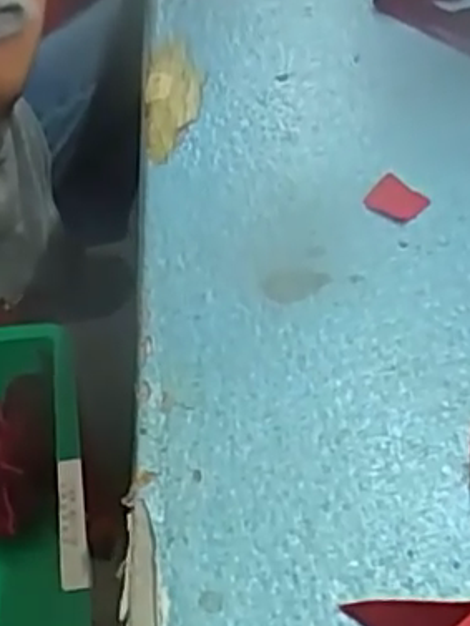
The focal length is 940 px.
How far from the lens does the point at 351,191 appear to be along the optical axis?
1.910 feet

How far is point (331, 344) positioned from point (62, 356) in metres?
0.319

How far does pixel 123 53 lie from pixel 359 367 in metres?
0.599

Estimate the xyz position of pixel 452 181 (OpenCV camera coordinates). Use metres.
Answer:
(0.132, -0.079, 0.582)

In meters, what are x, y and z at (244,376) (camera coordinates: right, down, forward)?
(0.005, 0.030, 0.441)

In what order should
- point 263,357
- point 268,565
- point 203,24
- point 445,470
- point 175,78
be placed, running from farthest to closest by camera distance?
1. point 203,24
2. point 175,78
3. point 263,357
4. point 445,470
5. point 268,565

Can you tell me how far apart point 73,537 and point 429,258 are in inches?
10.54

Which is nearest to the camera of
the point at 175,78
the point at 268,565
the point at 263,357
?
the point at 268,565

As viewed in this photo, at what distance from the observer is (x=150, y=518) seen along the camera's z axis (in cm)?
37.4

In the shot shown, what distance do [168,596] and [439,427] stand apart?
0.146 meters

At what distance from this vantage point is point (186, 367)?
1.457 feet

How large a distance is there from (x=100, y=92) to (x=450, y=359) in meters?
0.615

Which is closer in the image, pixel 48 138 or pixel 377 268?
pixel 377 268

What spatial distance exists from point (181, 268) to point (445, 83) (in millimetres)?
296

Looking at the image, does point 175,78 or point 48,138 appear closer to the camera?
point 175,78

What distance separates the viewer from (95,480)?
1.441 m

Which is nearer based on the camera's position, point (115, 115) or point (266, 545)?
point (266, 545)

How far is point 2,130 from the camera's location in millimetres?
868

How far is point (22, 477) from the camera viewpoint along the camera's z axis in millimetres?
668

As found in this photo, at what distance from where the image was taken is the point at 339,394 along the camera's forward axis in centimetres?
43.6

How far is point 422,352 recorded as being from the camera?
45.9cm

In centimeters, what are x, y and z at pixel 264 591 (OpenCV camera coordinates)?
(1.1, 10.4, 34.9)

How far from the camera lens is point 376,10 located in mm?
797
